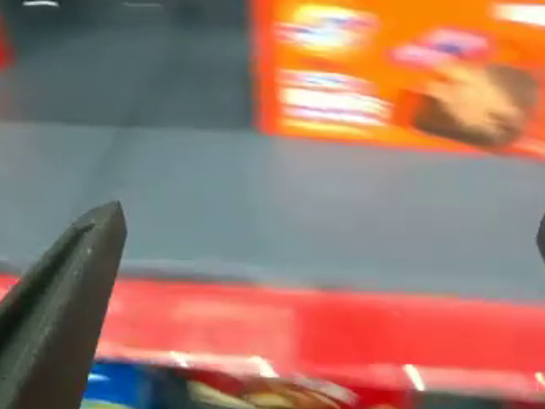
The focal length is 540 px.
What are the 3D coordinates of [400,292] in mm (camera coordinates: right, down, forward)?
(58, 40, 244)

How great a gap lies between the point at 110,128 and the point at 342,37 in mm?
164

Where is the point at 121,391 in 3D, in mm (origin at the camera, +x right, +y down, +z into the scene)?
(-145, 181, 522)

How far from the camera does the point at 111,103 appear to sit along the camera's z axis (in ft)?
1.28

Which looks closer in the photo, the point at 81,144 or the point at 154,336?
the point at 154,336

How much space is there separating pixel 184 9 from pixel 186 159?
0.734 ft

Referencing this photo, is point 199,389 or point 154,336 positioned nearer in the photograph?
point 154,336

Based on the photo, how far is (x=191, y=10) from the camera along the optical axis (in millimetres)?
496

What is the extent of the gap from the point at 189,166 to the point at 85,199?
0.06 metres

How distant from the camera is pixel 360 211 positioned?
28.5 cm

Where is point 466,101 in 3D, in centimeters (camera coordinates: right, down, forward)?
(10.8, -5.7, 30.1)

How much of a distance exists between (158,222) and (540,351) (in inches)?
7.72

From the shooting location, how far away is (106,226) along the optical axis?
0.370 ft

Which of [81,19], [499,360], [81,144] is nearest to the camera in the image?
[499,360]

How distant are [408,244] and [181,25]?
0.33 m

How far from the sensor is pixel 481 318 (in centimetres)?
23.7

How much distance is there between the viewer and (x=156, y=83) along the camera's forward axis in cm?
40.9

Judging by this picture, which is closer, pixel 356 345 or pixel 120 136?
pixel 356 345

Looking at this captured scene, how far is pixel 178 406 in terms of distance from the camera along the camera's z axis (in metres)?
0.63

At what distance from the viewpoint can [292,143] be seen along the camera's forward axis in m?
0.34

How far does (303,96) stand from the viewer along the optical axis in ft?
1.06

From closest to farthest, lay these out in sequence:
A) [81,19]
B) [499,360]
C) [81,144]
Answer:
[499,360]
[81,144]
[81,19]

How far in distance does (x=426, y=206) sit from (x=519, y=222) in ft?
0.15
